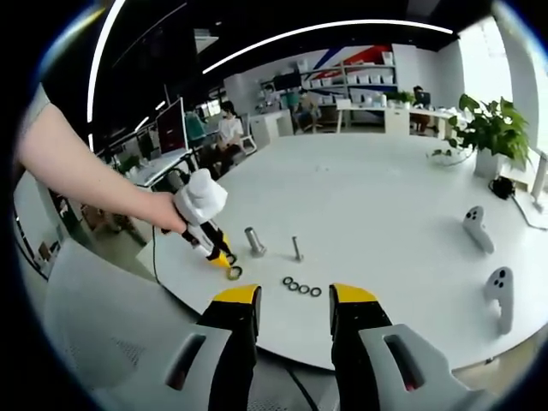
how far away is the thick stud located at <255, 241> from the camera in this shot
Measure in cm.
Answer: 34.7
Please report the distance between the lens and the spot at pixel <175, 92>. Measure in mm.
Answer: 3711
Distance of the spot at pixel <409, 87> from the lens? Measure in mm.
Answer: 3125
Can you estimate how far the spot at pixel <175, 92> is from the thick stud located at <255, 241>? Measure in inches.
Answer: 223.7
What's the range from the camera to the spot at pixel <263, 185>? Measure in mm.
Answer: 643
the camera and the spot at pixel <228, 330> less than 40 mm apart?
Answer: no
